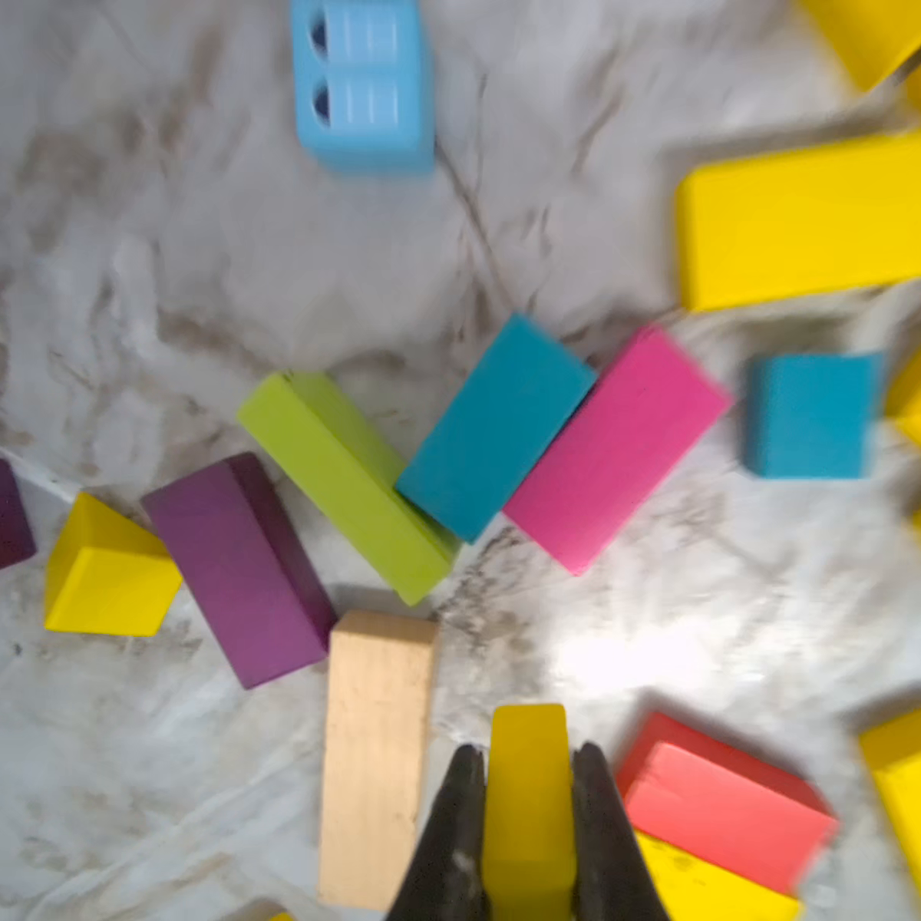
Q: I want to know how far the red block at x=720, y=803 is from the small yellow block at x=111, y=570.
A: 18.6cm
Q: Check the length of the red block at x=720, y=803.
A: 6.3cm
Q: How much distance separates the camera from the small yellow block at x=111, y=570?
A: 14.4cm
Q: Camera-to-red block at x=720, y=803 range?
A: 15.3cm
